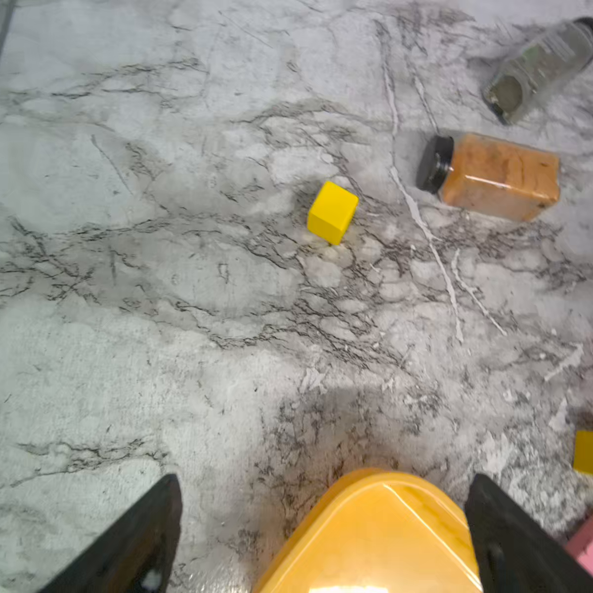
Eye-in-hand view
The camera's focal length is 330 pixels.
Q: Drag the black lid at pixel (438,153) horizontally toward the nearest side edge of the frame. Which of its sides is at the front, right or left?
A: Right
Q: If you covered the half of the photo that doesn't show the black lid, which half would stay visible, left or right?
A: Right
